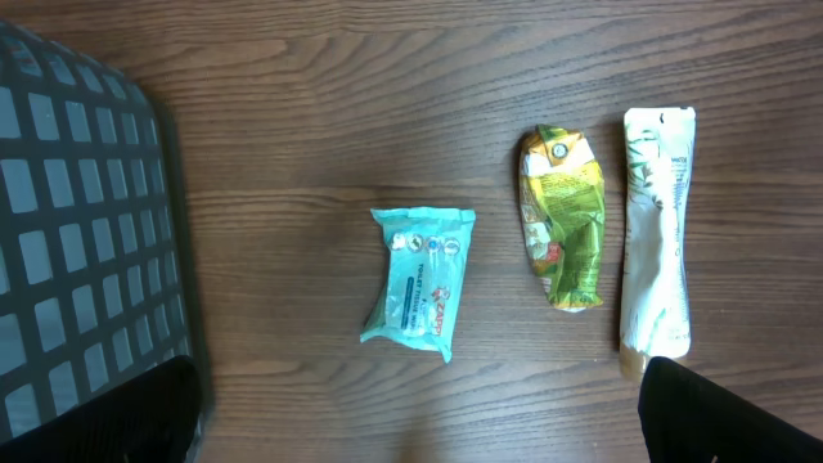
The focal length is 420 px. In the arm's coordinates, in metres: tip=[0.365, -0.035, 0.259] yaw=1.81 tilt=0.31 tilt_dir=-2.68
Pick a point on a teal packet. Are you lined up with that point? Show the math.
Teal packet: pixel (427, 232)
Spot straight below the gripper: (433, 228)
Offset right in the picture ≈ -0.005 m
Offset up in the picture ≈ -0.003 m
Picture right, in the arm's axes = (cos(yaw), sin(yaw)) = (cos(1.81), sin(1.81)) = (-0.237, 0.972)
Picture up, in the arm's axes = (-sin(yaw), cos(yaw)) = (-0.972, -0.237)
Move = offset right × picture right + offset up × picture up = -0.005 × (-0.237, 0.972) + (-0.003) × (-0.972, -0.237) = (0.004, -0.004) m
New position = tip + move = (0.365, -0.035) + (0.004, -0.004) = (0.369, -0.039) m
Distance to move = √(0.004² + (-0.004)²) = 0.006 m
Lined up (within 0.02 m)? 0.006 < 0.02, so yes
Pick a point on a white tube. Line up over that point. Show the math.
White tube: pixel (656, 332)
Spot straight below the gripper: (433, 228)
Offset right in the picture ≈ 0.168 m
Offset up in the picture ≈ -0.071 m
Picture right, in the arm's axes = (cos(yaw), sin(yaw)) = (cos(1.81), sin(1.81)) = (-0.237, 0.972)
Picture up, in the arm's axes = (-sin(yaw), cos(yaw)) = (-0.972, -0.237)
Move = offset right × picture right + offset up × picture up = 0.168 × (-0.237, 0.972) + (-0.071) × (-0.972, -0.237) = (0.029, 0.180) m
New position = tip + move = (0.365, -0.035) + (0.029, 0.180) = (0.394, 0.145) m
Distance to move = √(0.029² + 0.180²) = 0.182 m
Lined up to begin with (within 0.02 m)? 0.182 ≥ 0.02, so no
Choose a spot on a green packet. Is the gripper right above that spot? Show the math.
Green packet: pixel (561, 175)
Spot straight below the gripper: (433, 228)
Offset right in the picture ≈ 0.090 m
Offset up in the picture ≈ 0.044 m
Picture right, in the arm's axes = (cos(yaw), sin(yaw)) = (cos(1.81), sin(1.81)) = (-0.237, 0.972)
Picture up, in the arm's axes = (-sin(yaw), cos(yaw)) = (-0.972, -0.237)
Move = offset right × picture right + offset up × picture up = 0.090 × (-0.237, 0.972) + 0.044 × (-0.972, -0.237) = (-0.064, 0.077) m
New position = tip + move = (0.365, -0.035) + (-0.064, 0.077) = (0.301, 0.042) m
Distance to move = √((-0.064)² + 0.077²) = 0.100 m
Lined up (within 0.02 m)? 0.100 ≥ 0.02, so no
